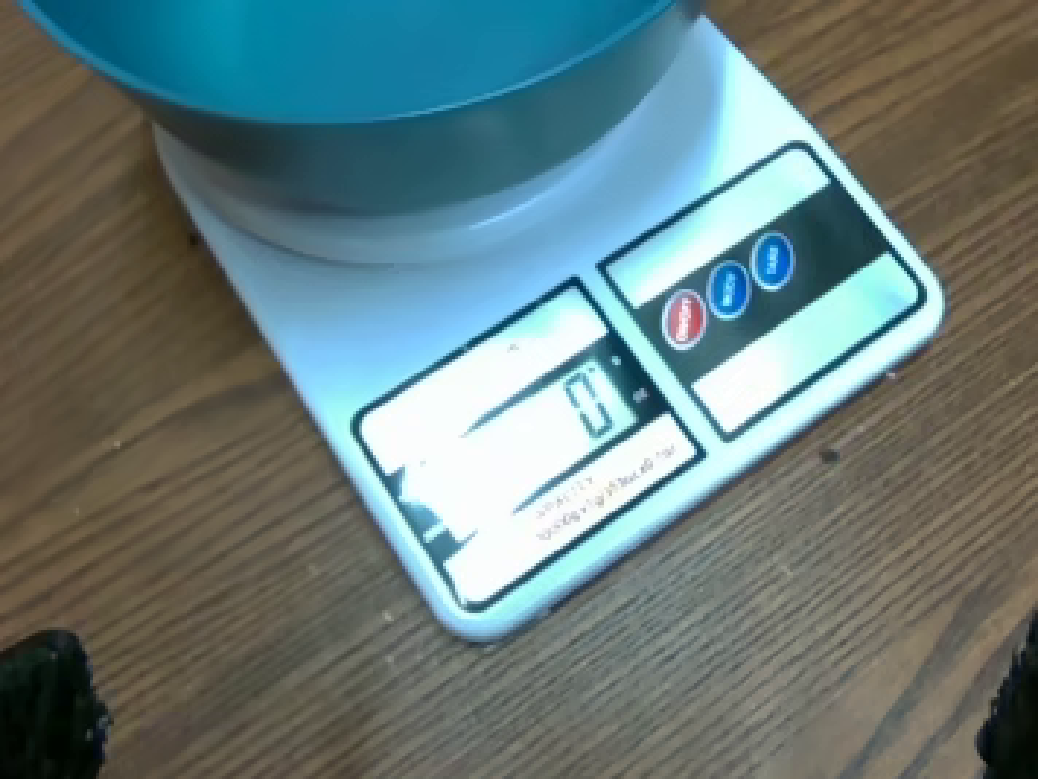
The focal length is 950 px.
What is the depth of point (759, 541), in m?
0.236
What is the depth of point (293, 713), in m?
0.223
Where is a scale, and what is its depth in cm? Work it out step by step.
Pixel: (570, 339)
Edge pixels: (304, 402), (785, 99)
Apparent size = sqrt((785 - 304)**2 + (402 - 99)**2) = 568 px
Physical size ~ 15.1 cm
Distance = focal length * physical size / apparent size = 950 * 15.1 / 568 = 25.3 cm
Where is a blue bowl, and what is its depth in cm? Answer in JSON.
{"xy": [389, 1], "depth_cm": 26.0}
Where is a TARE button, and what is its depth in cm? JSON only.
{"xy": [771, 249], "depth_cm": 24.6}
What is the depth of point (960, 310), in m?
0.259
